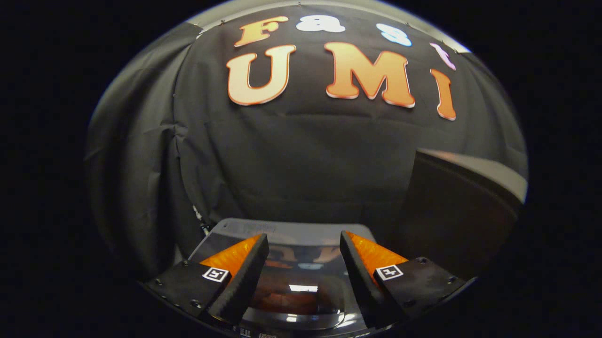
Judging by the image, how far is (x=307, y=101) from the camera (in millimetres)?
487

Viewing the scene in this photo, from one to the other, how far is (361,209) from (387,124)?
0.432m

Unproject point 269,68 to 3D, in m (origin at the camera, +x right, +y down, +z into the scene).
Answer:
(-0.139, -0.460, 0.442)

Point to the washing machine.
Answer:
(244, 230)

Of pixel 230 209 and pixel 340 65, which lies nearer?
pixel 340 65

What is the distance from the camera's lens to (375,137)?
0.513m

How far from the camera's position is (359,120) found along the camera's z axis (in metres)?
0.497

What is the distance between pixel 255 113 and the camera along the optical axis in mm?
521

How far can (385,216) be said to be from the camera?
637 millimetres

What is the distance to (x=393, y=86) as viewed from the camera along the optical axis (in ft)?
1.381

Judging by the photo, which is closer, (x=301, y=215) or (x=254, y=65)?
(x=254, y=65)

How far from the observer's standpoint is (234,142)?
578 mm

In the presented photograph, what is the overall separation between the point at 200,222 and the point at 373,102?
1057 millimetres

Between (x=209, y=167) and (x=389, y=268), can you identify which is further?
(x=209, y=167)

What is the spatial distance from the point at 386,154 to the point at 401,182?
0.173m

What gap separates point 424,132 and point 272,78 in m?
0.669

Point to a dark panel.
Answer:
(451, 211)

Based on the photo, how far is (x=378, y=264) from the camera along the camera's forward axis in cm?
7.6

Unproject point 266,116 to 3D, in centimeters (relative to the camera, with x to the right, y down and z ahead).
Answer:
(-14.4, -23.5, 52.3)
